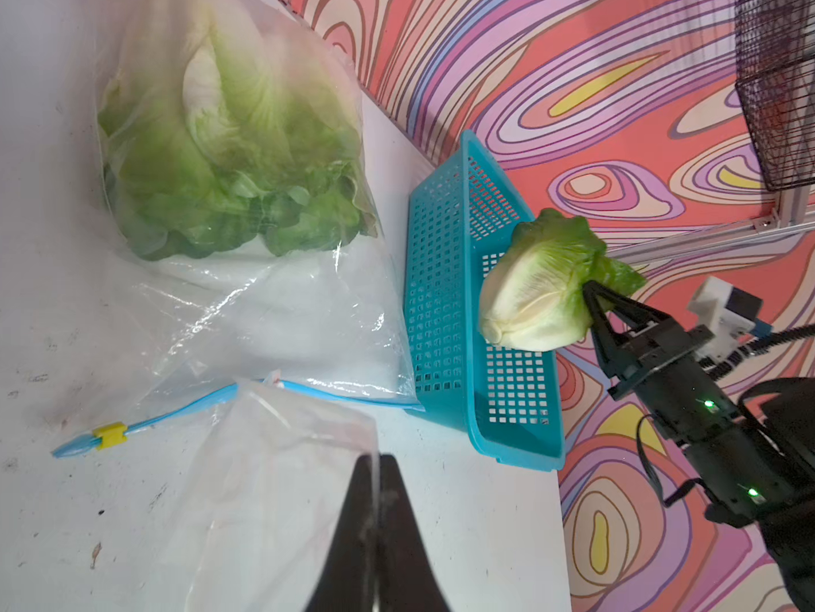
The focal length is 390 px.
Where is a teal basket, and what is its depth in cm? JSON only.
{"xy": [439, 280], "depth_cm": 43.0}
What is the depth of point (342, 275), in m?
0.40
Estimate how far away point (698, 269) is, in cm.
77.2
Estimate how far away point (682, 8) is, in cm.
44.0
